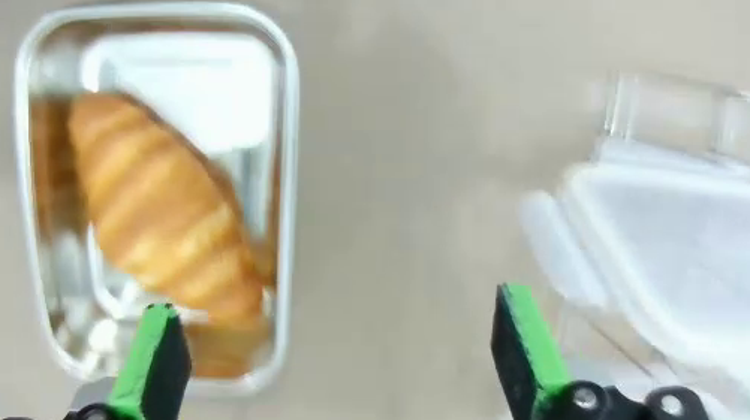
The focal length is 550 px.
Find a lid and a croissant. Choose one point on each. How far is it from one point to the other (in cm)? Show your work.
Lid: pixel (713, 263), depth ≈ 20.2 cm
Croissant: pixel (163, 208), depth ≈ 24.5 cm
Offset in the image plane ≈ 24.8 cm
Depth offset = 24.5 - 20.2 = 4.3 cm
Straight-line distance = √(offset in the image plane² + depth offset²) = √(24.8² + 4.3²) = 25.2 cm
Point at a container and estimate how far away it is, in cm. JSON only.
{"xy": [213, 66], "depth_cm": 27.1}
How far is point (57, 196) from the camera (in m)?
0.266
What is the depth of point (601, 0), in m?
0.273
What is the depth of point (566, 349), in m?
0.332
